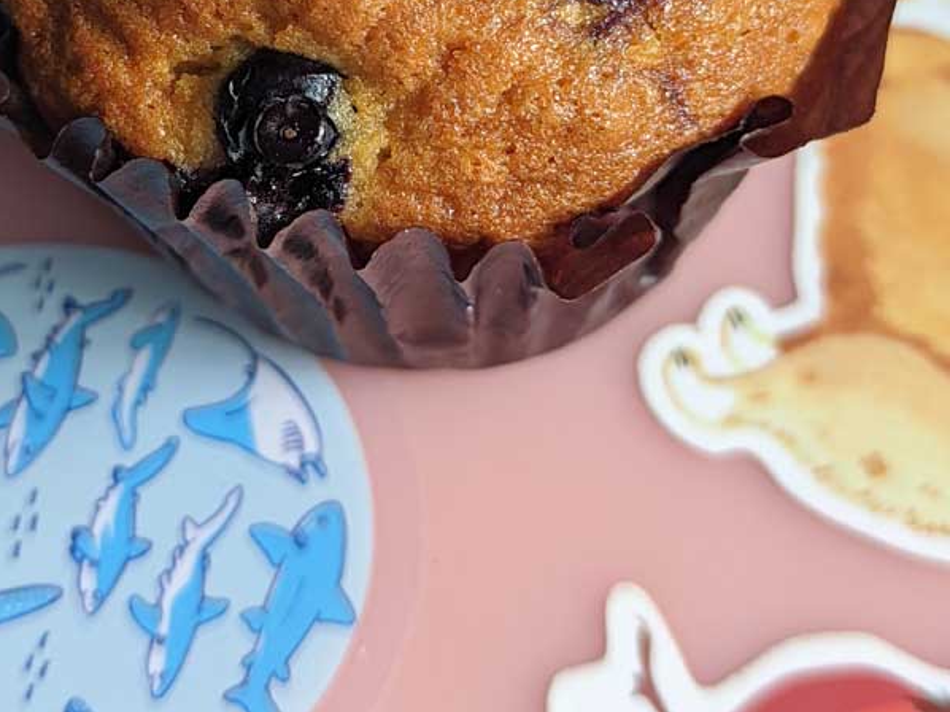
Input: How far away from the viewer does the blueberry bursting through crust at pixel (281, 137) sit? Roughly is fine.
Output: About 7 inches.
